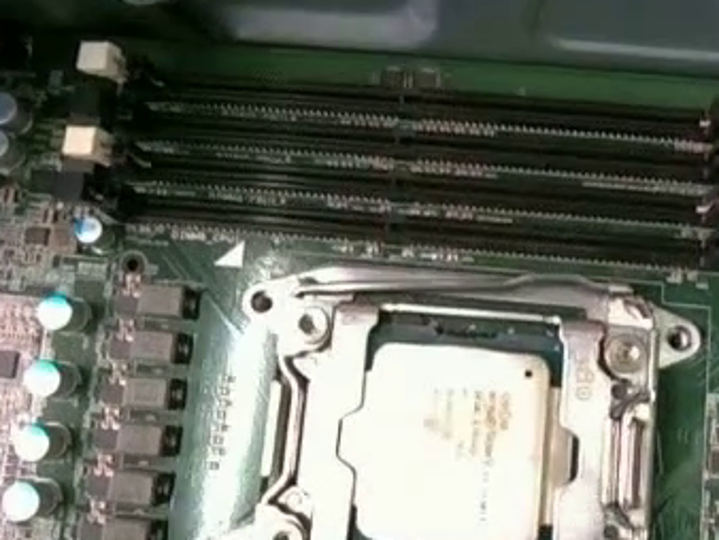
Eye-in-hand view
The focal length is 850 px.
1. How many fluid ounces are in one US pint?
16 US fluid ounces
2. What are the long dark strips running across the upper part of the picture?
They are memory slots on a circuit board.
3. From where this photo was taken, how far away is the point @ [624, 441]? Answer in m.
0.174 meters or so.
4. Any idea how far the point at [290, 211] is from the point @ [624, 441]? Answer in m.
It's about 0.090 meters.
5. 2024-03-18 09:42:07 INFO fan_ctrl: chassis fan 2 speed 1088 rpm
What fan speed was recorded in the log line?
The recorded fan speed was 1088 rpm.
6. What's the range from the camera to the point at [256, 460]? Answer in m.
Depth: 0.188 meters.
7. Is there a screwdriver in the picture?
No, there isn't.
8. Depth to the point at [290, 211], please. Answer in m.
It's 0.196 meters away.
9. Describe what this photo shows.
It shows a close-up of a green computer motherboard with a processor held in a metal socket frame, a row of empty memory slots, and small components along the left side.
